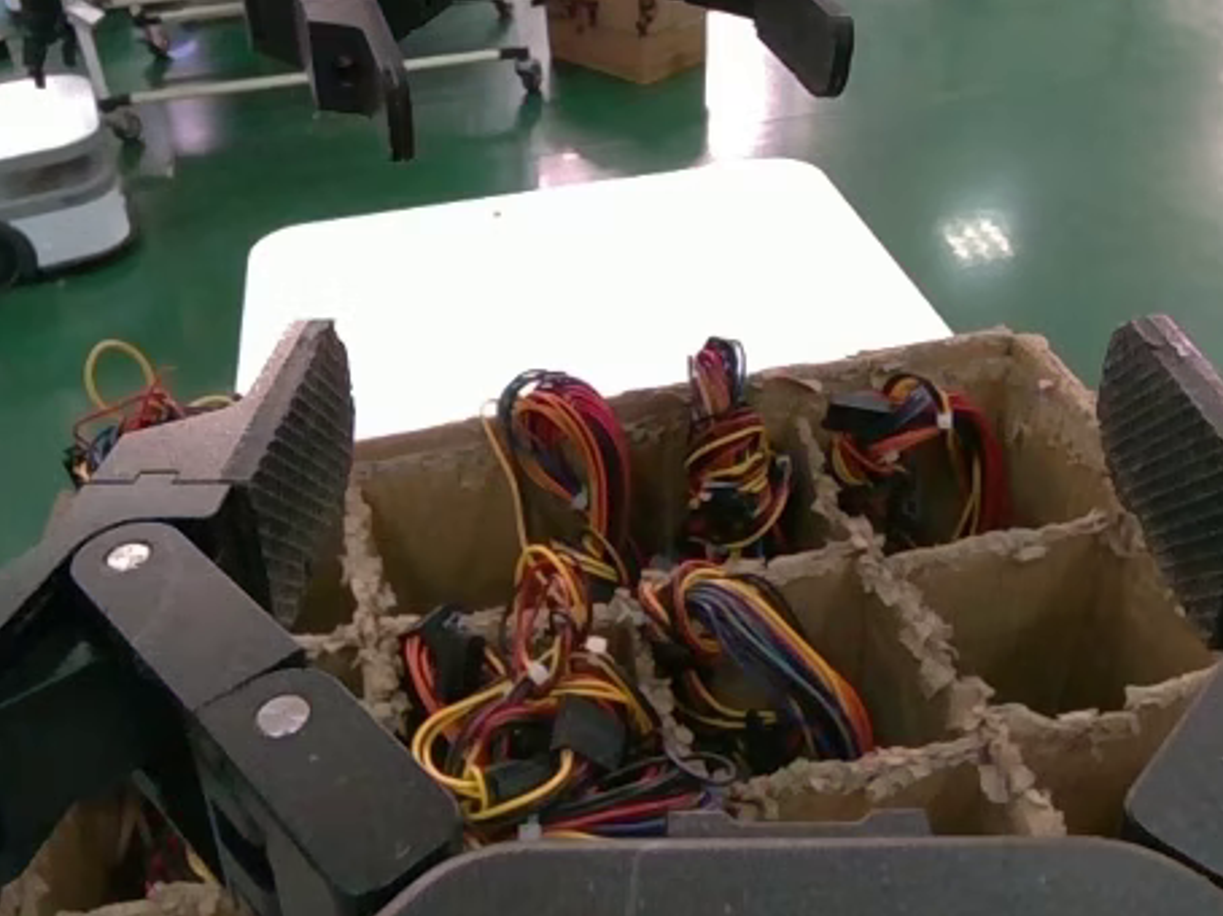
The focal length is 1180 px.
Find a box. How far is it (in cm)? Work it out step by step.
Location: (623, 33)
Opposite edges: (547, 14), (704, 53)
Span in pixels = sqrt((704 - 547)^2 + (53 - 14)^2) = 162 px
Physical span ≈ 47.8 cm
Depth = focal length * physical span / span in pixels = 1180 * 47.8 / 162 = 348.2 cm
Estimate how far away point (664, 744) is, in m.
0.352
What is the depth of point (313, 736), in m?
0.080
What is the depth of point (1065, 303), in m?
2.376
